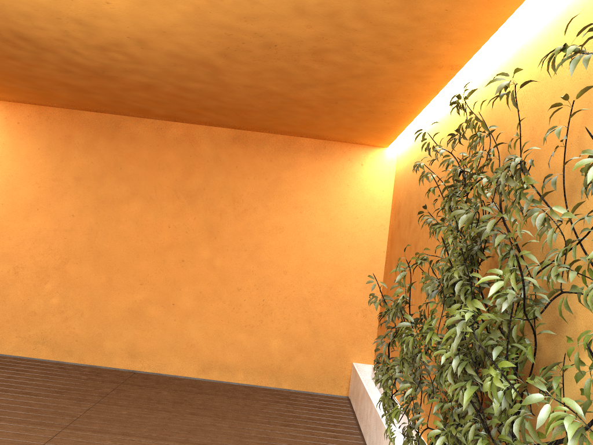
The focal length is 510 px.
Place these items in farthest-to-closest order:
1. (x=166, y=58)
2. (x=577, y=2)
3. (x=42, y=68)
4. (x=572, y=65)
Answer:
(x=42, y=68)
(x=166, y=58)
(x=577, y=2)
(x=572, y=65)

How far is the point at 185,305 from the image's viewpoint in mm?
6114

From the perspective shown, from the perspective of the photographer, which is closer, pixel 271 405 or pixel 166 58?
pixel 166 58

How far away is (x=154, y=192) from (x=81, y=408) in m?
2.58

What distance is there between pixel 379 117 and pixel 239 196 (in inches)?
80.9

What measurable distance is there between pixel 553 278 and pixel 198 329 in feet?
16.3

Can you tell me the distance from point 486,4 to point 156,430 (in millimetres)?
3933

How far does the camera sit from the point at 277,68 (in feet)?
12.8

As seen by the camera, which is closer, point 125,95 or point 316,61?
point 316,61

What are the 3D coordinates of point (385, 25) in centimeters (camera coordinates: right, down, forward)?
(52, -114, 296)

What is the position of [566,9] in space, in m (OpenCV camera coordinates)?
(1.23, -0.97, 2.34)

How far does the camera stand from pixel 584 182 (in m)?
1.58

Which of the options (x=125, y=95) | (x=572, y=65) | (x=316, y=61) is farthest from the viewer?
(x=125, y=95)

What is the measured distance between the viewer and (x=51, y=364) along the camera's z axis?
587cm

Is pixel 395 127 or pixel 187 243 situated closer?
pixel 395 127

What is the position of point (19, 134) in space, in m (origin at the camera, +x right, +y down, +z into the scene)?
(-3.35, -1.07, 6.21)

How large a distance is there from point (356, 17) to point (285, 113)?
7.63ft

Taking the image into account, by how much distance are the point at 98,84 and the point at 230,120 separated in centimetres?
144

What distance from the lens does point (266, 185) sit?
20.3ft

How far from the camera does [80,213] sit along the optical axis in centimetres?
616

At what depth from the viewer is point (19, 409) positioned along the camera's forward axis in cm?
438

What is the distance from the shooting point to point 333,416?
17.1ft

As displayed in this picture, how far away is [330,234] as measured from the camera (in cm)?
616
